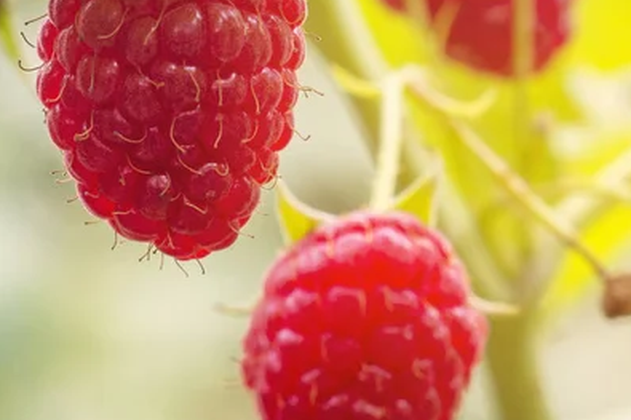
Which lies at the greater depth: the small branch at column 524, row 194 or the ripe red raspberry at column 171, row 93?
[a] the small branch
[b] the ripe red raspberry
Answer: a
